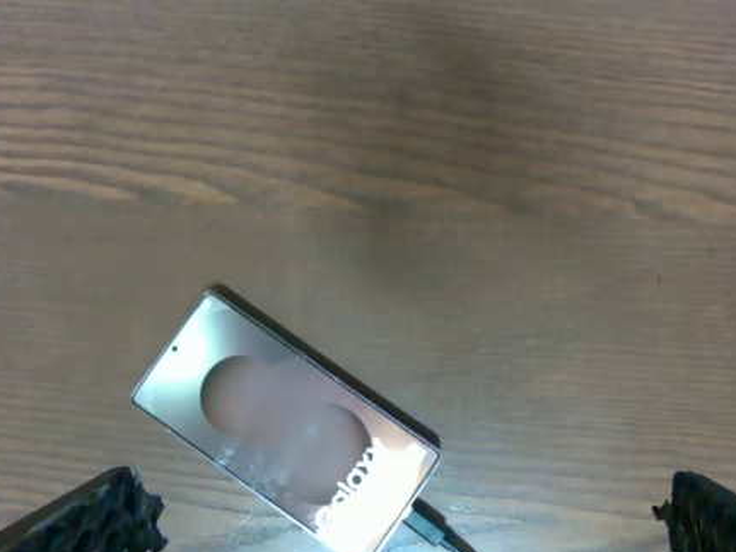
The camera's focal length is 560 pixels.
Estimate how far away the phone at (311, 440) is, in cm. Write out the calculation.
Real size ≈ 16.3 cm
Opposite edges: (171, 338), (407, 510)
Size in pixels = √((407 - 171)² + (510 - 338)²) = 292 px
Distance = focal length · real size / size in pixels = 560 · 16.3 / 292 = 31.3 cm
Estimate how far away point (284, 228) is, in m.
0.331
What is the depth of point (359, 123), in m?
0.340
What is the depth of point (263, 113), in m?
0.339
